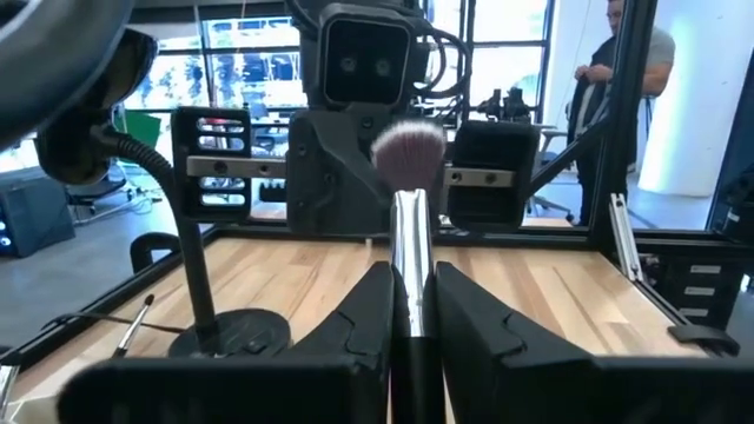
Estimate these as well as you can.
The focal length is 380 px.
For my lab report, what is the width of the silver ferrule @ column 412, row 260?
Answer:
0.4 inches
